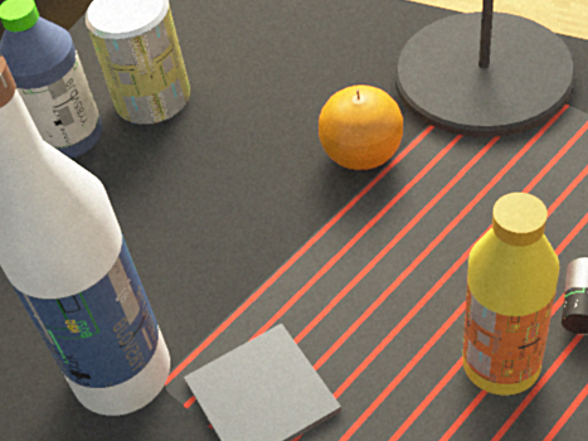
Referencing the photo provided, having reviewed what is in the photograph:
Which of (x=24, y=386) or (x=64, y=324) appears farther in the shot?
(x=24, y=386)

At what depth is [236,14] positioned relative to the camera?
3.153 ft

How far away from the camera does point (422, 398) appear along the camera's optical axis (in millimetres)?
663

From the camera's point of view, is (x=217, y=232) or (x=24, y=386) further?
(x=217, y=232)

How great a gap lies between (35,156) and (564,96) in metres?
0.491

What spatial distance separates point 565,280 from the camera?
0.714 m

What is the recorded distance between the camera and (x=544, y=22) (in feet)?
6.662

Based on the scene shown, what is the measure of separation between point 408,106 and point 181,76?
0.208 m

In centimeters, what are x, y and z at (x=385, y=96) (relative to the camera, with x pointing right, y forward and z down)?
(7.6, 77.6, -10.2)

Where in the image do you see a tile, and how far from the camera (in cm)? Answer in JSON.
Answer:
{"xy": [261, 396], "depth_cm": 66.9}

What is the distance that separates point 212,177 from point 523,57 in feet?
0.987

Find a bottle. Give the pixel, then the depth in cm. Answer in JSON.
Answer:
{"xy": [49, 78], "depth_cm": 78.3}

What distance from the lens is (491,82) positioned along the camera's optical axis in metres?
0.837

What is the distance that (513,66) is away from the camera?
84.7 cm

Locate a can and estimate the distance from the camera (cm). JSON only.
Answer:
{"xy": [139, 53], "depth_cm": 80.2}

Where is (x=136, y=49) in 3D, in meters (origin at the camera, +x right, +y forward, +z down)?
(-0.135, 0.798, -0.147)

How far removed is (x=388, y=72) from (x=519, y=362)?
35.0 cm

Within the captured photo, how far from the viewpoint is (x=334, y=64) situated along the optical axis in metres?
0.896

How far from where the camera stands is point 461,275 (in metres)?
0.726
